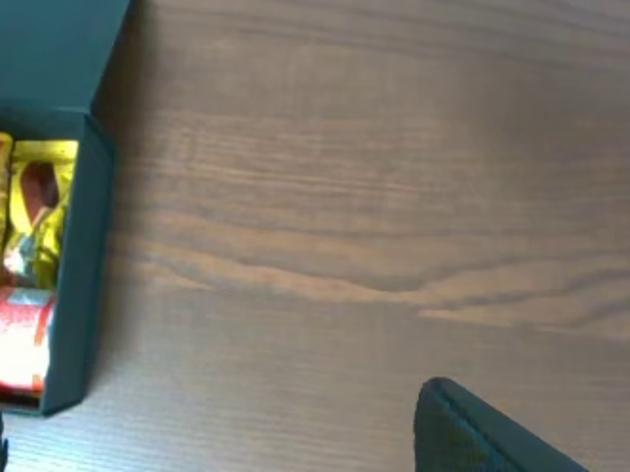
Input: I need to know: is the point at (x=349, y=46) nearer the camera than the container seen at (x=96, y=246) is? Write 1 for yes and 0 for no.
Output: 0
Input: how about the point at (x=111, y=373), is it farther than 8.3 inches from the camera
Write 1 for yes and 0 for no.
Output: 1
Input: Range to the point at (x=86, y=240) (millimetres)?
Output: ~384 millimetres.
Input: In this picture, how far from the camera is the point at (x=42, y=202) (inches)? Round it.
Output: ~16 inches.
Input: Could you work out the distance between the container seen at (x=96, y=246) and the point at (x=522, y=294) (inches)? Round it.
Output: ~11 inches.
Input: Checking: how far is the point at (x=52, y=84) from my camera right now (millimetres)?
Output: ~364 millimetres.
